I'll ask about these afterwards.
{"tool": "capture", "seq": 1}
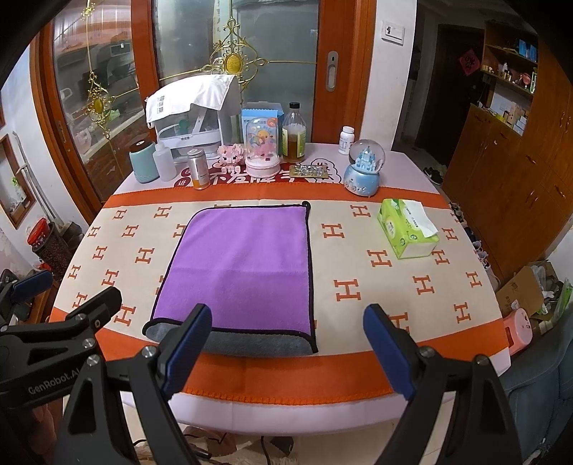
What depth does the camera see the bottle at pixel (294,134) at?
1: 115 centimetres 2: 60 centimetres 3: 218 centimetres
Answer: 2
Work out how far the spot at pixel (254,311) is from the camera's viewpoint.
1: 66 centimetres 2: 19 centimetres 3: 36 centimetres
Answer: 3
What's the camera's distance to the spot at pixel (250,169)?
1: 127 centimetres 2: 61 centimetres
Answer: 2
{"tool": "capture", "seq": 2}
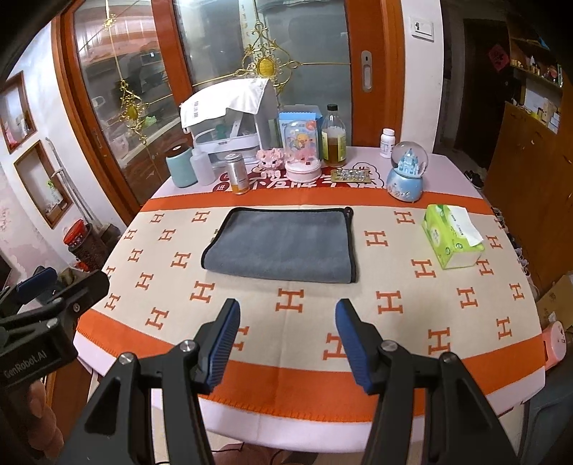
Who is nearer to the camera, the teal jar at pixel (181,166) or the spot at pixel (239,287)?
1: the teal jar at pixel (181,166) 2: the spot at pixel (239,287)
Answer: 2
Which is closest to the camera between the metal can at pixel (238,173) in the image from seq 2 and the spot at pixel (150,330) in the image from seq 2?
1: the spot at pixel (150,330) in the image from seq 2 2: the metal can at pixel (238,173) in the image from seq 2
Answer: 1
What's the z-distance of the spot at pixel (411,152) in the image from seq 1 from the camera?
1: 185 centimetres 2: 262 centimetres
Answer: 2
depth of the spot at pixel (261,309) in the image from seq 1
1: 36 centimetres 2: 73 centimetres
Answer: 1
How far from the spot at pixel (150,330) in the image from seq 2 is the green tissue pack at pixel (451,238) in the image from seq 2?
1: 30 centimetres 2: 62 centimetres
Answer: 2
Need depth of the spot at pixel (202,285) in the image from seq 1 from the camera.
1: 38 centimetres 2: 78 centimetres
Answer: 1
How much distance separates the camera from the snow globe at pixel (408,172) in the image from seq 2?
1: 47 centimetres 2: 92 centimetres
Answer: 1
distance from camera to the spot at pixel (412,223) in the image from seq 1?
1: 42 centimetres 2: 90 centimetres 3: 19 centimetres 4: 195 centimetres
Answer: 1
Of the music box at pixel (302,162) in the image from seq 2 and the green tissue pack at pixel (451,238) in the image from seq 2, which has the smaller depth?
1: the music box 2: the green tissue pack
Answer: 2
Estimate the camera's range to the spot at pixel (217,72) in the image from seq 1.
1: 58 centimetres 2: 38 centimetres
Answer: 1
